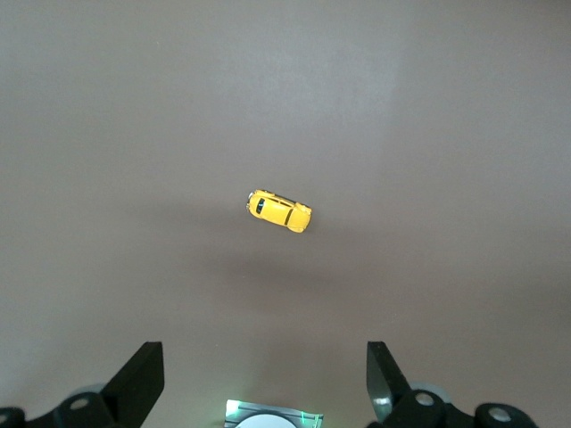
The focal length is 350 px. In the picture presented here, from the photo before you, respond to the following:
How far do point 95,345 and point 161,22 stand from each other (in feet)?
1.948

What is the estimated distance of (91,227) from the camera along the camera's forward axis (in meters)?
0.609

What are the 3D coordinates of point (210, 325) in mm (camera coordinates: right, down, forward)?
(-148, 202, 652)

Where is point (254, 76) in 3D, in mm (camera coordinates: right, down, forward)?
(-53, -225, 547)

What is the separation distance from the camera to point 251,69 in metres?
0.544

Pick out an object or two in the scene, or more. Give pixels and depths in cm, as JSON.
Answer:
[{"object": "car", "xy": [278, 210], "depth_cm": 56.5}]

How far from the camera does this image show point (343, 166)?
580mm

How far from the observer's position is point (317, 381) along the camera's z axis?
0.679 m

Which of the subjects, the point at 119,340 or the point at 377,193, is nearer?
the point at 377,193

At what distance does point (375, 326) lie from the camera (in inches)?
25.55

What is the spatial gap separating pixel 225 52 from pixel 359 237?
0.377 metres

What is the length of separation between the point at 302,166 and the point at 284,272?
193 mm

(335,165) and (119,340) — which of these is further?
(119,340)

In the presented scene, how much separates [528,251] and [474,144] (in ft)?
0.730

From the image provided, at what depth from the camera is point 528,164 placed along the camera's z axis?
0.575 meters

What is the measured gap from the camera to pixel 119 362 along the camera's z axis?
0.673 meters

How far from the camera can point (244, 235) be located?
0.611 meters
